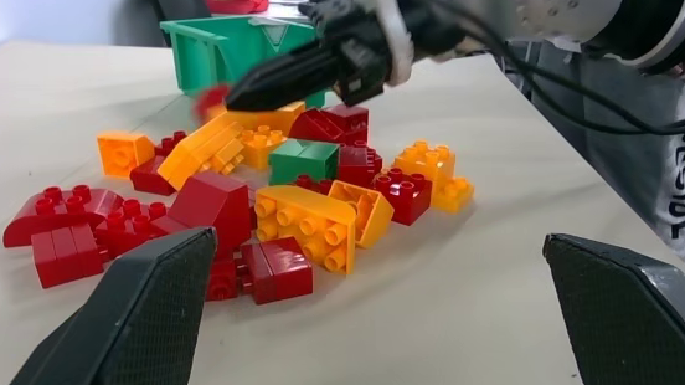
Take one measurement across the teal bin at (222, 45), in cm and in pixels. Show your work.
Actual size ≈ 14.3 cm
Edge pixels: (175, 59), (298, 23)
Size in pixels = √((298 − 175)² + (59 − 23)²) = 128 px
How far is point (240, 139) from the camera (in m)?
0.357
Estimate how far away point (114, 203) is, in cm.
28.4
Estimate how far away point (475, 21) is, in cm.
29.1
